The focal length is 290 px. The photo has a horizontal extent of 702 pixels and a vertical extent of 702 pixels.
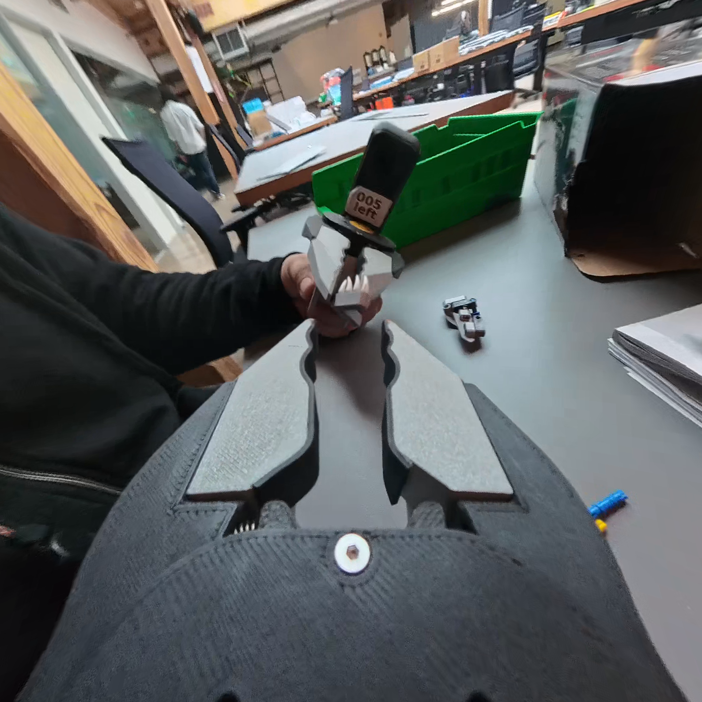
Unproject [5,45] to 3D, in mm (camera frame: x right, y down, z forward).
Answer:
(-3258, -2879, 2776)

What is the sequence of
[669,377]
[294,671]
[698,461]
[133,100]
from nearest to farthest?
[294,671] → [698,461] → [669,377] → [133,100]

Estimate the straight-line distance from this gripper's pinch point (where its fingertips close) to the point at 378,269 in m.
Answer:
0.08

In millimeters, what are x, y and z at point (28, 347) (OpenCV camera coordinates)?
(-235, -3, 214)

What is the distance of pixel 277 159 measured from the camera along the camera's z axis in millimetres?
1048

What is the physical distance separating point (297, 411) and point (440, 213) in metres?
0.43

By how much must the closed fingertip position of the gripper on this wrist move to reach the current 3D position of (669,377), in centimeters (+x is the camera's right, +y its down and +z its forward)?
(20.1, 3.0, 3.3)

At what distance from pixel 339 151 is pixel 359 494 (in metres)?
0.87

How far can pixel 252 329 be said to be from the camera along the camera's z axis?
14.25 inches

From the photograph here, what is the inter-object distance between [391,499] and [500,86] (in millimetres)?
3889

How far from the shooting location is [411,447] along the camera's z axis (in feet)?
0.24

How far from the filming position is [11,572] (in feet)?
0.51

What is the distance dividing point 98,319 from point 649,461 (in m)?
0.45

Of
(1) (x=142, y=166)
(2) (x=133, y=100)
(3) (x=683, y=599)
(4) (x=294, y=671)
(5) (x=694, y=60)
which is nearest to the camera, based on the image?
(4) (x=294, y=671)

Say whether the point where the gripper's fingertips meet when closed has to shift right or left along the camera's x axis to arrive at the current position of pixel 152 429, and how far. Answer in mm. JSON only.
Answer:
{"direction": "left", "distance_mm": 183}

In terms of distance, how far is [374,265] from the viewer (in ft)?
0.71

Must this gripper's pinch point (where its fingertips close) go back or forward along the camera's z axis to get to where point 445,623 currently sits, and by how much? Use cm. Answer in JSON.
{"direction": "back", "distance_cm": 11.0}

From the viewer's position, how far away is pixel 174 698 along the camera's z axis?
36 millimetres

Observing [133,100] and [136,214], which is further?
[133,100]

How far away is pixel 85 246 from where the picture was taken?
348 millimetres

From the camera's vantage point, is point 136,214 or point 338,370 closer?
point 338,370

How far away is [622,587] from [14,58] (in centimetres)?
517.0

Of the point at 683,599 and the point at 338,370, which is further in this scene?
the point at 338,370

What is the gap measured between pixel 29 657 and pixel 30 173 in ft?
3.03

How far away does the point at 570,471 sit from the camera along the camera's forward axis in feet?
0.56

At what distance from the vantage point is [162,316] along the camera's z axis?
35.5 cm

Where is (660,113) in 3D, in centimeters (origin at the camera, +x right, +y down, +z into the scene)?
(28.2, -21.7, 26.8)
